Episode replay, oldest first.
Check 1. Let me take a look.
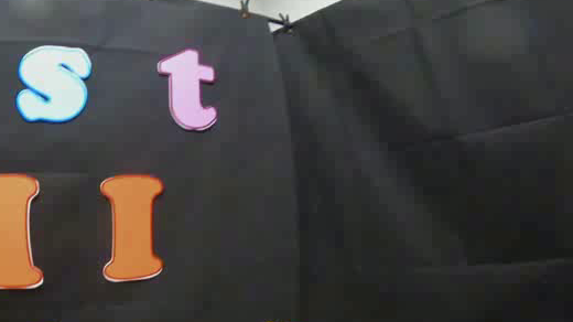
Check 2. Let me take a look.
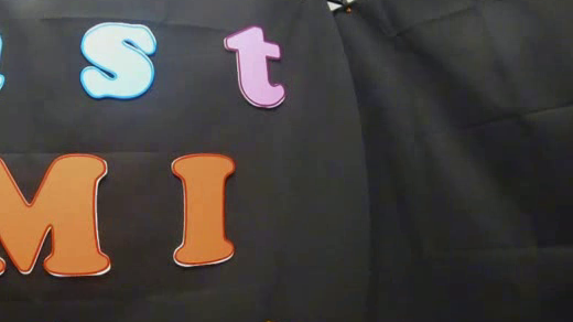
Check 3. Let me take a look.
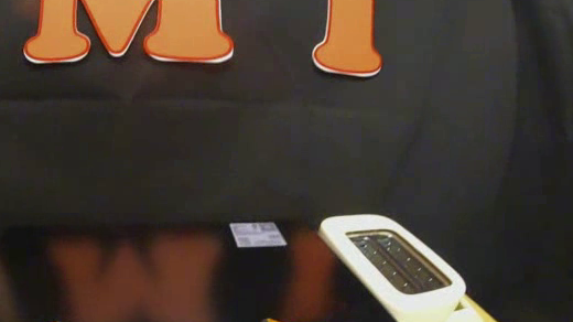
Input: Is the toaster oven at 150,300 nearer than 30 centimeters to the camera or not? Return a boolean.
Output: True
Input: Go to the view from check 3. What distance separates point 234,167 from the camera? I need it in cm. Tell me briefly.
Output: Maybe 62.1 centimeters.
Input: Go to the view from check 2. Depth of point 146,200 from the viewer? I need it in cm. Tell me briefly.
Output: Its depth is about 72.5 centimeters.
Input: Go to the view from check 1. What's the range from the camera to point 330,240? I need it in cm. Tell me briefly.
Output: Roughly 105.7 centimeters.
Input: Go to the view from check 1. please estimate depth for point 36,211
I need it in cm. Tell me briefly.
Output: It's roughly 62.8 centimeters from the lens.
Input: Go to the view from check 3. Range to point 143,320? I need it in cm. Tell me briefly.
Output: 18.7 centimeters.
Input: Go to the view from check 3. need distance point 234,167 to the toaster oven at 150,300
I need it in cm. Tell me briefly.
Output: Looks like 42.4 centimeters.
